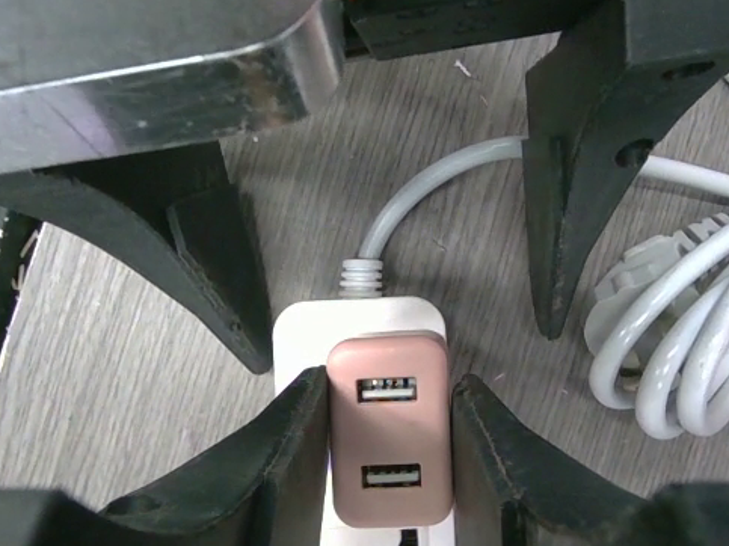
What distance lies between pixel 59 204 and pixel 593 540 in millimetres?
118

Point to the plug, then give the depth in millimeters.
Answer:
(387, 429), 134 millimeters

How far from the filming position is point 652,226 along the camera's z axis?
21.0 cm

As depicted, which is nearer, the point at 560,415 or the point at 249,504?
the point at 249,504

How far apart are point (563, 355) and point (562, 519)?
0.150 m

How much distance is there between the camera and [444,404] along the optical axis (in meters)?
0.134

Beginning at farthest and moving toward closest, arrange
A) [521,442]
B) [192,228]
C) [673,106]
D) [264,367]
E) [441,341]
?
[264,367]
[192,228]
[441,341]
[673,106]
[521,442]

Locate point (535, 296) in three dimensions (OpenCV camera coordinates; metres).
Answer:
(0.051, 0.007, 0.191)

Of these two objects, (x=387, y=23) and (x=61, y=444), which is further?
(x=61, y=444)

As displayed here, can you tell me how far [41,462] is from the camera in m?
0.215

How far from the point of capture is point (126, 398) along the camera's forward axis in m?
0.215

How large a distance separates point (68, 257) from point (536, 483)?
18.4 centimetres

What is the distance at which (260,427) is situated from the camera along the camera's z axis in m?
0.105

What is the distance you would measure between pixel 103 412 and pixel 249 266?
71 millimetres

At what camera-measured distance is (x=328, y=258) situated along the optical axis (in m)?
0.214

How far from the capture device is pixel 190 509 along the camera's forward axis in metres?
0.072

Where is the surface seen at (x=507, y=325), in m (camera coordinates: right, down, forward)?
(0.047, 0.017, 0.210)

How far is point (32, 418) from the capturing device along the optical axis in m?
0.216
